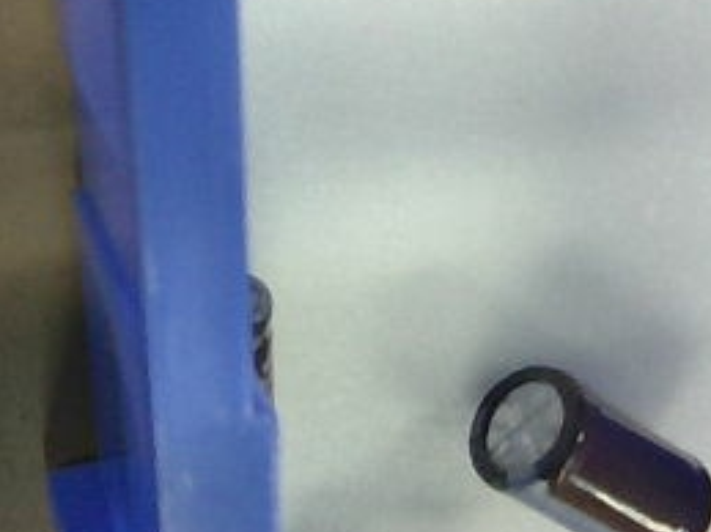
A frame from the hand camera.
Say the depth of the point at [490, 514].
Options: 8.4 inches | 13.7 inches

13.7 inches

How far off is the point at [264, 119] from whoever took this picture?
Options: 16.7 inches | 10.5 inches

10.5 inches

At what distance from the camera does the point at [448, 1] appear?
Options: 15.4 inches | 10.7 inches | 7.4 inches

10.7 inches

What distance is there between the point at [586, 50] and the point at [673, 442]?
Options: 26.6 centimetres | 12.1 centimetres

12.1 centimetres

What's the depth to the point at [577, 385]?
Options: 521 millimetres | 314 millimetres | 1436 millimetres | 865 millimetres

314 millimetres

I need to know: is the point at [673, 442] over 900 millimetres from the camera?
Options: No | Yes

No

